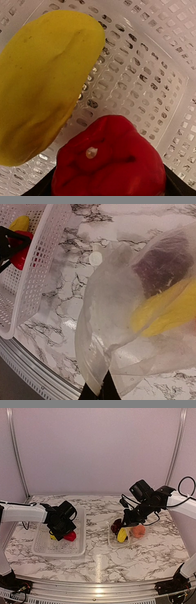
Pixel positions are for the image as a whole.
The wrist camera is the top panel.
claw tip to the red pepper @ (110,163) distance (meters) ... 0.03
